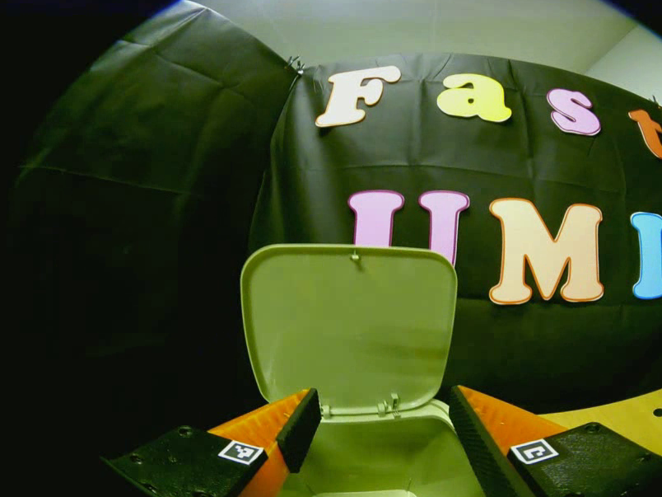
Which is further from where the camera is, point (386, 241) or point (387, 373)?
point (386, 241)

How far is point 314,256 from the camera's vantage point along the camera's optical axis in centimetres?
21.0

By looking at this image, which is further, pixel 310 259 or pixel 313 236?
pixel 313 236

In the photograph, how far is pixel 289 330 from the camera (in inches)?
8.65

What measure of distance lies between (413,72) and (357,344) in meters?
0.912

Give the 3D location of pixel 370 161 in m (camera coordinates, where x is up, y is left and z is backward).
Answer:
(0.272, -0.098, -0.678)

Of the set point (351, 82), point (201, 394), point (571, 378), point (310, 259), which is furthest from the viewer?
point (351, 82)

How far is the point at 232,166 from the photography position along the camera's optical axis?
690 mm

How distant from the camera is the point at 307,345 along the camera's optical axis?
222 mm

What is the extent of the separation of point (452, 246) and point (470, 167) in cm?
24.2

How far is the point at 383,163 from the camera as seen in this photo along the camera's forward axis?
66.2 centimetres

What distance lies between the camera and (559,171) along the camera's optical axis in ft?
1.500

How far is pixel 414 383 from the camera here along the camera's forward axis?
222mm

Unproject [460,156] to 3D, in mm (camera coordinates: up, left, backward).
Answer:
(281, -322, -578)

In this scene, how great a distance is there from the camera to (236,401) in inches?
28.11

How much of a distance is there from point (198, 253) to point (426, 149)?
2.198 ft

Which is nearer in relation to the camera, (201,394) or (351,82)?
(201,394)

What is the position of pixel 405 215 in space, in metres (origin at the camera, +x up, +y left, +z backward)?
(0.095, -0.183, -0.625)

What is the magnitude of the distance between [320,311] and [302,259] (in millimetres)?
52

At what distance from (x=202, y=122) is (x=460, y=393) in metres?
0.776

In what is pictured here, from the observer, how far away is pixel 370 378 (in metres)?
0.225

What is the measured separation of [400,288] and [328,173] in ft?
1.957

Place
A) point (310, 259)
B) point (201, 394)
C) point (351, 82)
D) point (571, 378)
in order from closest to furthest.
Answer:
point (310, 259) < point (571, 378) < point (201, 394) < point (351, 82)
